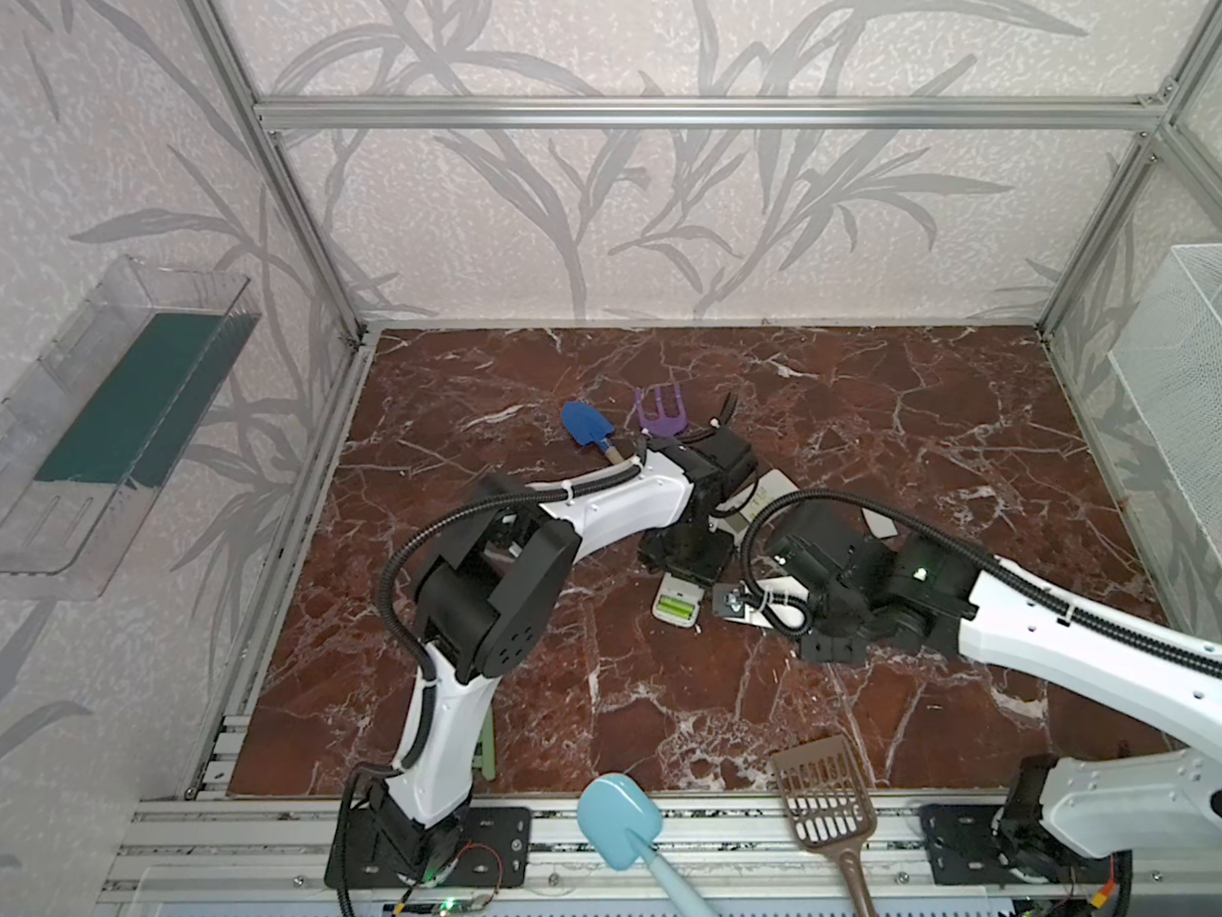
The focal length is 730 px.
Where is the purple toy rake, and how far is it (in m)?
(661, 424), 1.118 m
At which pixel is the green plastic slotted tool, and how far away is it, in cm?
(488, 762), 81.0 cm
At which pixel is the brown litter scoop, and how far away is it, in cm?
(825, 792), 79.3 cm
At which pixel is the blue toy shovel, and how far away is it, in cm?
(587, 426), 111.1 cm
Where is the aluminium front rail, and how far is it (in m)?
(222, 847), 0.773 m
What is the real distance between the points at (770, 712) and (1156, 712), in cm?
46.8
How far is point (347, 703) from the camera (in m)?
0.857
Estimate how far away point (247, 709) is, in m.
0.869
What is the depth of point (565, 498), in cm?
57.3
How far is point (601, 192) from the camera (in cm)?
110.0
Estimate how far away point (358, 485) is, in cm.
105.1
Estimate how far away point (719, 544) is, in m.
0.870
